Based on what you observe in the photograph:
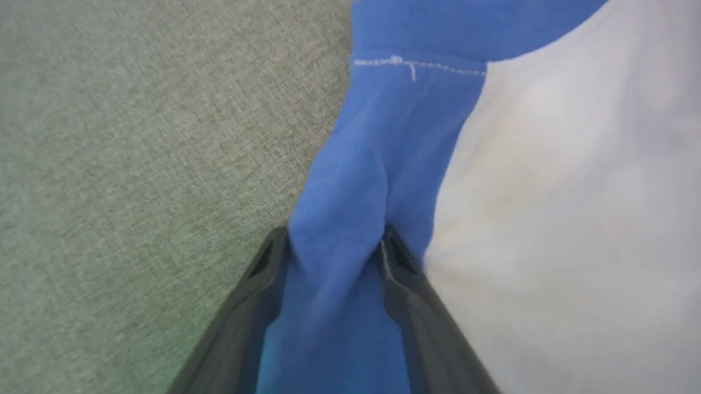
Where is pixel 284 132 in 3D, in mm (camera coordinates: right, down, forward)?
(-22, -21, 96)

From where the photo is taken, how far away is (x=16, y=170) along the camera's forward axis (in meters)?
0.101

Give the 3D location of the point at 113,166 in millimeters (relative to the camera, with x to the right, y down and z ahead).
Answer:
(-83, -11, 98)

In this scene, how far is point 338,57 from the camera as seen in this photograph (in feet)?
0.327

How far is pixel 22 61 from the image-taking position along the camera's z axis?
110 mm

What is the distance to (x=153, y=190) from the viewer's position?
95mm

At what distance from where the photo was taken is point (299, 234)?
0.296ft

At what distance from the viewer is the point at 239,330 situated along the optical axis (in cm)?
6.6

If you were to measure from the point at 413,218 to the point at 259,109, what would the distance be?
6.3cm

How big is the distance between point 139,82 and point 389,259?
10.9 centimetres

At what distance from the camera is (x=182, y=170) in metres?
0.096

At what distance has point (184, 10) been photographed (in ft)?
0.352

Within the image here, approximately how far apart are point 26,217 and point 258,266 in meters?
0.093

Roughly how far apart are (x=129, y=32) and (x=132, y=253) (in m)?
0.086

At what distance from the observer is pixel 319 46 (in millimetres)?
101

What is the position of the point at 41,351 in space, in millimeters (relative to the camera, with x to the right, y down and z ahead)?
(-103, 52, 89)

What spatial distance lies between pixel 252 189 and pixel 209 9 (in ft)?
0.242

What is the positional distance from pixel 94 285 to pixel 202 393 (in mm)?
68
